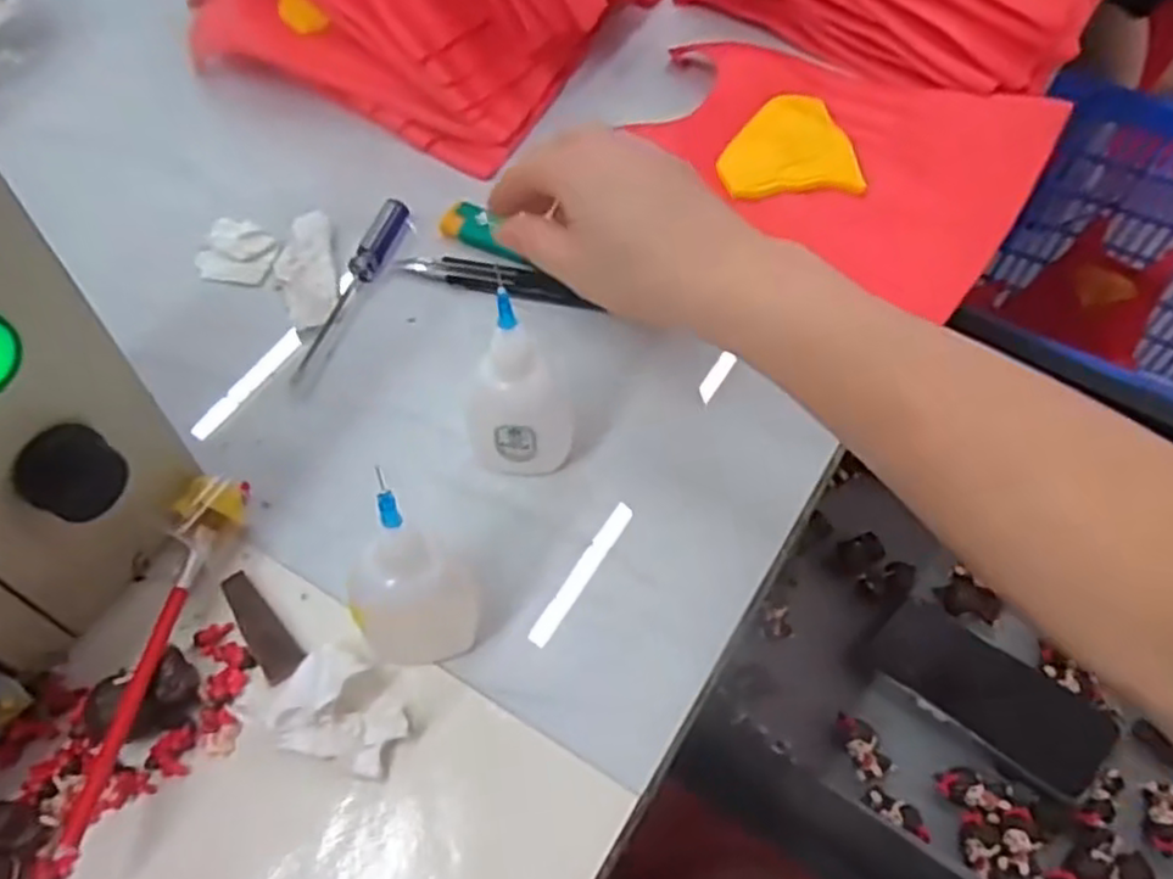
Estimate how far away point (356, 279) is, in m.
0.421
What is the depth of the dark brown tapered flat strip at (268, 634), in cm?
33.7
